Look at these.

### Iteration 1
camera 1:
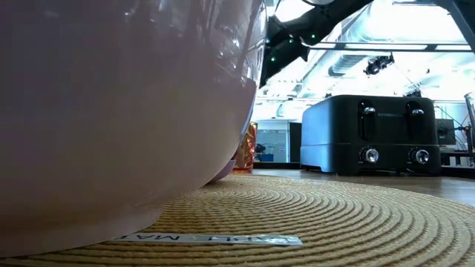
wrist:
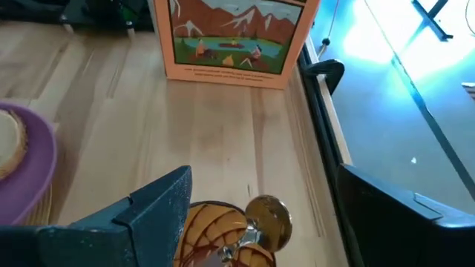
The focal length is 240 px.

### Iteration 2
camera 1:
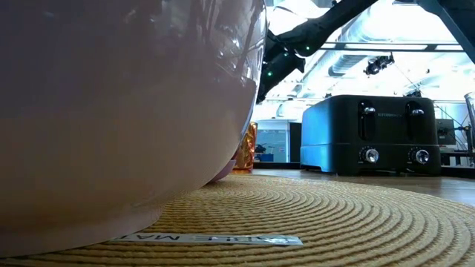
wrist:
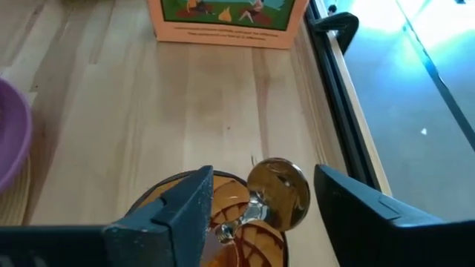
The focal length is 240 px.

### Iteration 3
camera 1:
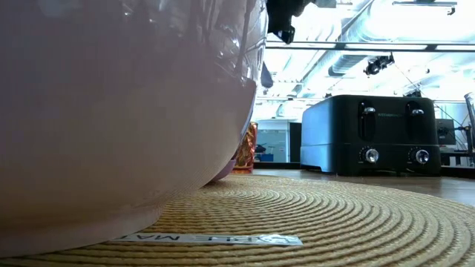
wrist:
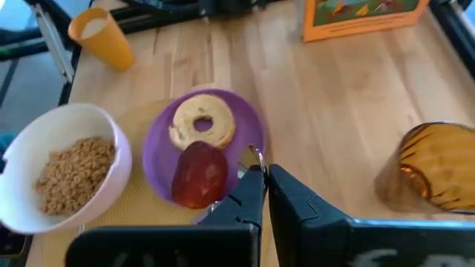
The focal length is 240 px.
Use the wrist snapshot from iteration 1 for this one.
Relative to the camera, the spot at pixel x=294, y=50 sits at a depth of 34.7 centimeters.
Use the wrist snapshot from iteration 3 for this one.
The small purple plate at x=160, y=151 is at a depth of 39.3 centimeters.
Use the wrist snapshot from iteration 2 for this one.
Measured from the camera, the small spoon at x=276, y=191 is 11.0 centimeters away.
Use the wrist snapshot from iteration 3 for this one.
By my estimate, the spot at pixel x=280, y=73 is 43.2 centimeters from the camera.
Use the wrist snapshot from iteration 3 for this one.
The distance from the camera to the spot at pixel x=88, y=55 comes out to 54.5 centimeters.
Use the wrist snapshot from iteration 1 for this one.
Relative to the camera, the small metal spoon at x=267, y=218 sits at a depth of 14.3 centimeters.
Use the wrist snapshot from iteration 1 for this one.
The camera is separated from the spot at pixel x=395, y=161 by 140.7 centimeters.
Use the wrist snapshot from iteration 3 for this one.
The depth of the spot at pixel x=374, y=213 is 31.4 centimeters.
